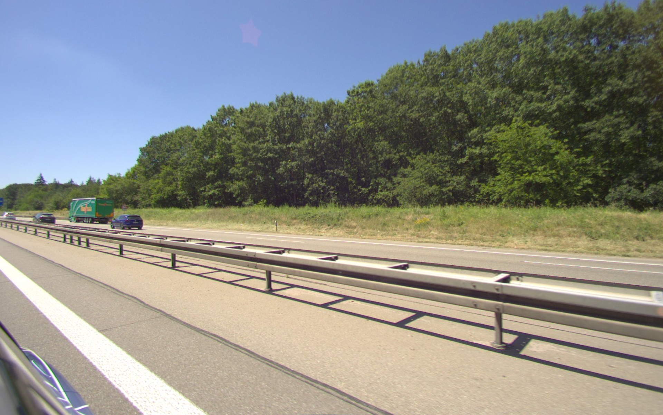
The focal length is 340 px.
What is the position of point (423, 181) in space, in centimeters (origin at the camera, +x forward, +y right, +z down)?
(3531, 995, -249)

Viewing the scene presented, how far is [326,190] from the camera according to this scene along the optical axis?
59.1 meters

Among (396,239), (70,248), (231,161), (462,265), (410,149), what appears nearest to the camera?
(462,265)

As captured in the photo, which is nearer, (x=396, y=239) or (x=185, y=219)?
(x=396, y=239)

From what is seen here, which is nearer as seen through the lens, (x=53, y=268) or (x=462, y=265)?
(x=53, y=268)

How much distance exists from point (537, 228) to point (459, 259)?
39.9 ft

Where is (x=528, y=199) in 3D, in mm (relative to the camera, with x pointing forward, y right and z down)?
(29370, 17231, -548)

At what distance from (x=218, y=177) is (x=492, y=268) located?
6748 cm

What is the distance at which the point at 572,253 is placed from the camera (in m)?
18.2

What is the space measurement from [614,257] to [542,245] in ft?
11.8

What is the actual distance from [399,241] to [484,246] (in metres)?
6.14

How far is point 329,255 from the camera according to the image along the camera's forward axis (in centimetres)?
1383

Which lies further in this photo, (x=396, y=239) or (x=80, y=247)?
(x=396, y=239)

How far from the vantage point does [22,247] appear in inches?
586

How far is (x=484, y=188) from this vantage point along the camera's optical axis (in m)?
32.6

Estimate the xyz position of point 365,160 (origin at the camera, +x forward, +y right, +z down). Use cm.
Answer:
(5861, 671, -748)

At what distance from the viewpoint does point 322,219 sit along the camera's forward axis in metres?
34.5

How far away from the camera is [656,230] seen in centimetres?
1827

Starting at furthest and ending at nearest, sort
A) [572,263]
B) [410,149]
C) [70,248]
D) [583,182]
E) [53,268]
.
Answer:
[410,149]
[583,182]
[70,248]
[572,263]
[53,268]

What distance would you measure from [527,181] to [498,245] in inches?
405

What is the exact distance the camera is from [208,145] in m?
69.4

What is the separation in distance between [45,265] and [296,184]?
44.5 meters

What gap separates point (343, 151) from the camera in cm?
5340
